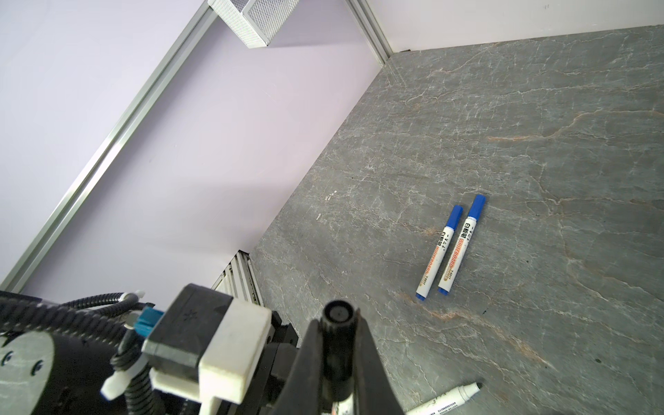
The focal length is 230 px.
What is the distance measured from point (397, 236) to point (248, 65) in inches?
19.74

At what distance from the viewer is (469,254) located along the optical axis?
314mm

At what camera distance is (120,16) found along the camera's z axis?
432 millimetres

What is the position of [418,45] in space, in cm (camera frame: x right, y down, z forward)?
(21.4, -37.3, 60.3)

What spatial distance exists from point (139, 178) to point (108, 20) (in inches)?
11.28

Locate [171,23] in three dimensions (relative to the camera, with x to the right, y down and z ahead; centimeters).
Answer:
(-33.0, -33.0, 46.6)

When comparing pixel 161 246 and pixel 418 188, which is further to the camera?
pixel 161 246

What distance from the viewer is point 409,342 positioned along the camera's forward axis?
0.313 meters

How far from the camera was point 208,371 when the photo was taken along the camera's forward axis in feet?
0.313

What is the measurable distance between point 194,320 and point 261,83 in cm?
58.7

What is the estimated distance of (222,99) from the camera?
55.4 centimetres

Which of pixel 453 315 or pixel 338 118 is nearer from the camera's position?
pixel 453 315

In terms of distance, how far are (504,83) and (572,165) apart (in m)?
0.184

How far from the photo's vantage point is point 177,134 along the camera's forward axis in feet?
1.766

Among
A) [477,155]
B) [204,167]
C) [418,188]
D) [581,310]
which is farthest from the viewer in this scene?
[204,167]

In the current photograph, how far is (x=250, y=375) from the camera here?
10.4cm

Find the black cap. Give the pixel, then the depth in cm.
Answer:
(336, 345), 8.1 cm

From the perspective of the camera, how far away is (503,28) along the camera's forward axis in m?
0.432
